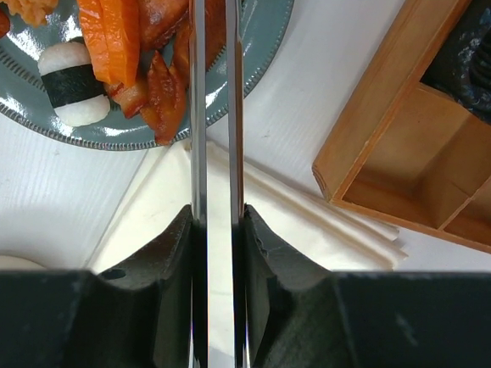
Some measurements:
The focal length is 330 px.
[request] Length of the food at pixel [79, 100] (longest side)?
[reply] Roughly 4.7 centimeters
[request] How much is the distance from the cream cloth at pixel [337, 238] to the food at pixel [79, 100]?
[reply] Roughly 21.7 centimeters
